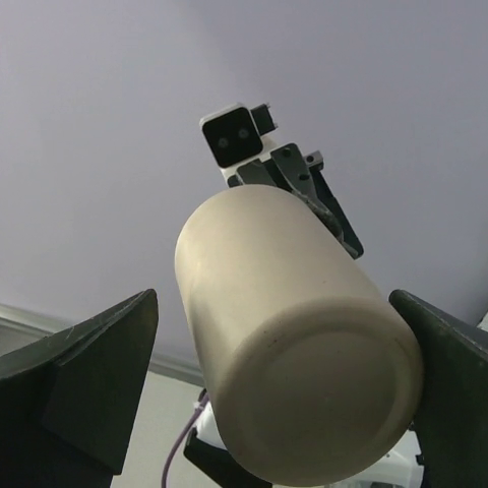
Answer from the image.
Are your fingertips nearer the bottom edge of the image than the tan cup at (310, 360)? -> No.
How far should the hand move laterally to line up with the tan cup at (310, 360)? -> Looks like 0.010m to the right.
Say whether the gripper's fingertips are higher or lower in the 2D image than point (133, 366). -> The gripper's fingertips are higher in the 2D image.
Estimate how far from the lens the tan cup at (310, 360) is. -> That's 0.098m.
